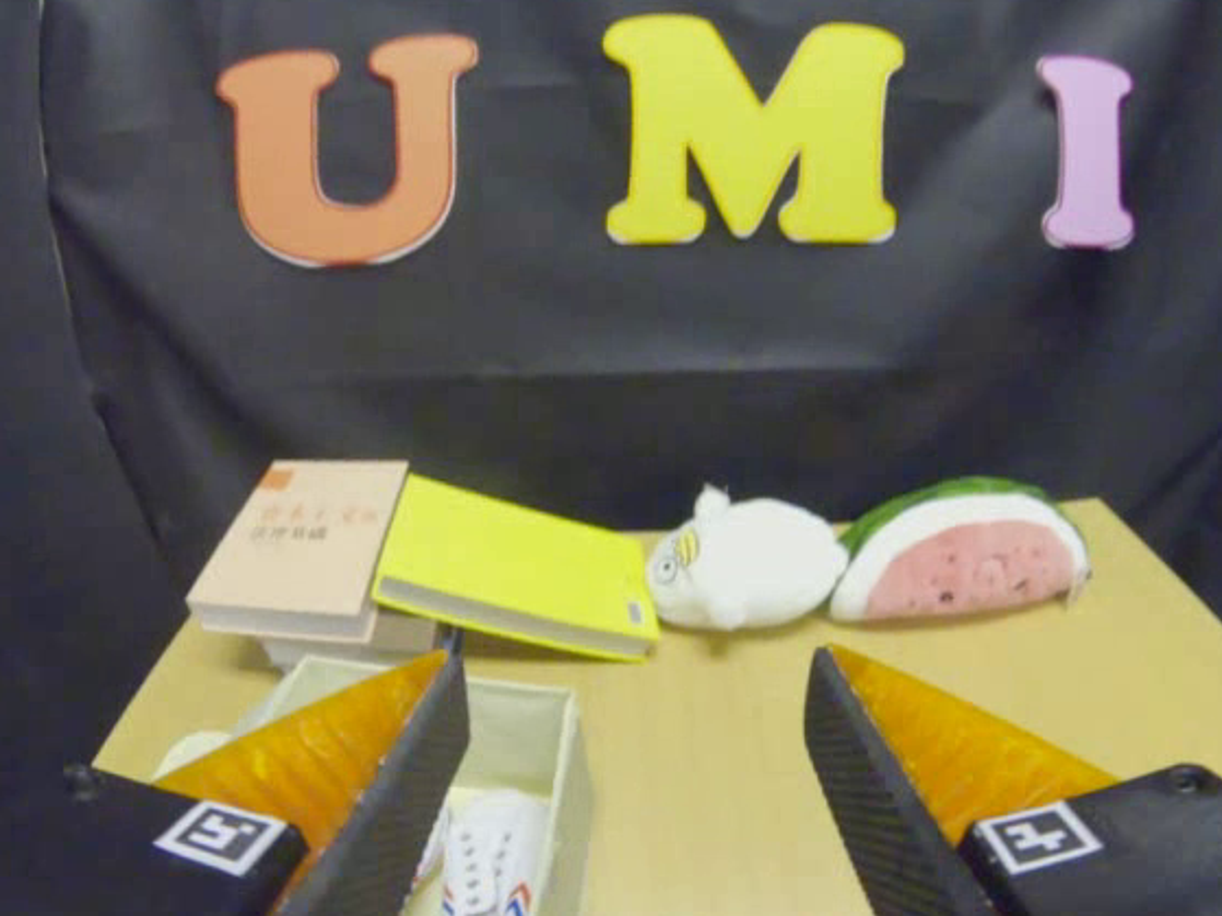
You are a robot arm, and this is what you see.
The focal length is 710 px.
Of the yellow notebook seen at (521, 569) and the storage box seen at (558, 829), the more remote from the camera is the yellow notebook.
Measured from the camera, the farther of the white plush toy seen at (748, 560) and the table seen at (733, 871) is the white plush toy.
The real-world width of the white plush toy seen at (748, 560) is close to 175 mm.
